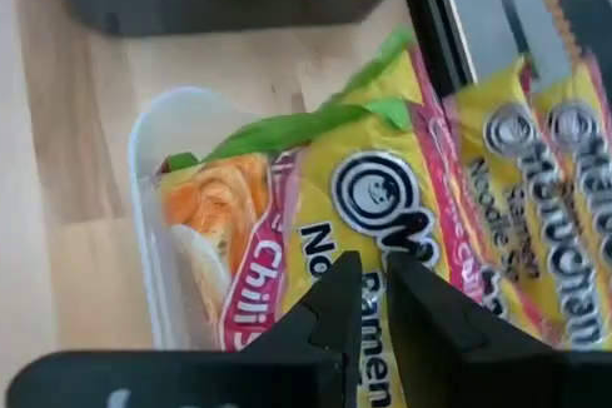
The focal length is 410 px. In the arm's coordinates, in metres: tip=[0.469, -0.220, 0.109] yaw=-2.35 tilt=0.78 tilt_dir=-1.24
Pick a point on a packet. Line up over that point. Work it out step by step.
Packet: at (572, 105)
Going straight down, the gripper lands at: (376, 269)
Gap right in the image ≈ 0.094 m
Gap up in the image ≈ 0.074 m
Image right, in the arm's axes = (cos(yaw), sin(yaw)) = (cos(-2.35), sin(-2.35)) = (-0.703, -0.711)
Image up, in the arm's axes = (-sin(yaw), cos(yaw)) = (0.711, -0.703)
Move = gap right × image right + gap up × image up = 0.094 × (-0.703, -0.711) + 0.074 × (0.711, -0.703) = (-0.013, -0.119) m
Goal = tip + move = (0.469, -0.220) + (-0.013, -0.119) = (0.456, -0.339) m
Distance to move = √((-0.013)² + (-0.119)²) = 0.120 m
Lined up already (within 0.02 m)? 0.120 ≥ 0.02, so no
